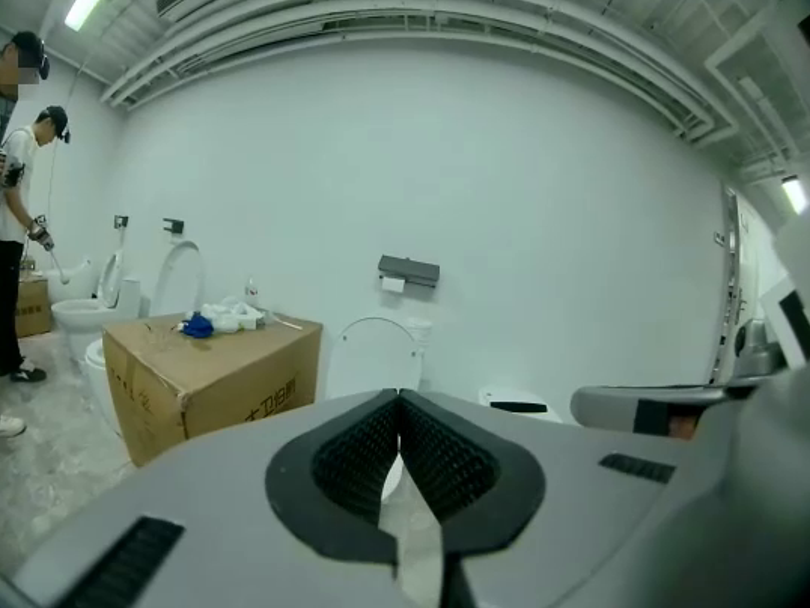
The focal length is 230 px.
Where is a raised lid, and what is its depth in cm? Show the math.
Location: (374, 345)
Edge pixels: (329, 359), (421, 350)
Size in pixels = sqrt((421 - 329)^2 + (359 - 350)^2) = 92 px
Actual size ≈ 36.6 cm
Depth = focal length * actual size / size in pixels = 230 * 36.6 / 92 = 91.5 cm
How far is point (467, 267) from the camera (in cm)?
109.6
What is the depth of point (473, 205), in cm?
108.6
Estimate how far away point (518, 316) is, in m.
1.068
